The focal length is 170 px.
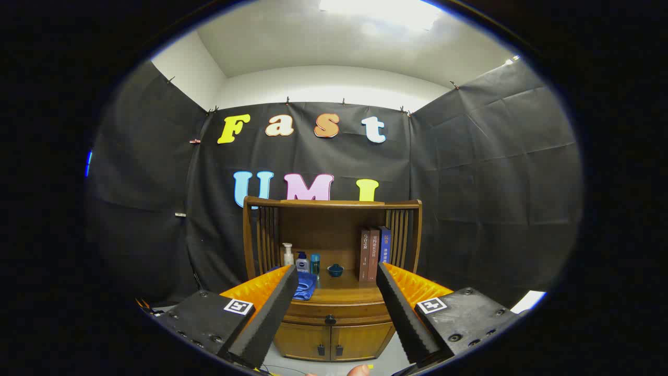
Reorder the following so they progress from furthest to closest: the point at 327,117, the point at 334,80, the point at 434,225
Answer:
the point at 334,80, the point at 327,117, the point at 434,225

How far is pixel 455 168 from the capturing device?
0.942 metres

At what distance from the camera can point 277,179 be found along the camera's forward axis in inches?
47.92

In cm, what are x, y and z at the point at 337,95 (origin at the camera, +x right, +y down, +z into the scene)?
(-0.6, -118.0, 150.0)

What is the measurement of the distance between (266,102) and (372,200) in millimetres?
1490

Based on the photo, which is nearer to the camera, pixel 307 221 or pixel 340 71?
pixel 307 221

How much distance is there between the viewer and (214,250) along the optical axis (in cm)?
105.5

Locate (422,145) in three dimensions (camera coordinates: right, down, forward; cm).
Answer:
(71.7, -47.5, 127.2)

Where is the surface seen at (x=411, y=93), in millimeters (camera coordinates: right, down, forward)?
(926, -1466, 1639)

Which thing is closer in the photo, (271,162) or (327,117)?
(271,162)

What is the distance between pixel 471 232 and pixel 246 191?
5.076ft

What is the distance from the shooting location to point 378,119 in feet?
4.702

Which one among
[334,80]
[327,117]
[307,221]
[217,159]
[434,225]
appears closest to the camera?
[307,221]

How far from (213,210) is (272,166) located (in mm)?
635

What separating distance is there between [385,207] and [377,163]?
882mm

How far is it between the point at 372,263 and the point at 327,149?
1.010m

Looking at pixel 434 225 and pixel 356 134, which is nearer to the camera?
pixel 434 225

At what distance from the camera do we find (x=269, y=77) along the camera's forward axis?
58.29 inches

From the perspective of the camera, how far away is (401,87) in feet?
5.397

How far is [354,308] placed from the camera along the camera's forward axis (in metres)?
0.455

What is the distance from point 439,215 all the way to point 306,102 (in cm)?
161.6

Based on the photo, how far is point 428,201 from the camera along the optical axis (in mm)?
1141

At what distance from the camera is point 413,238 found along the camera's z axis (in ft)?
1.750
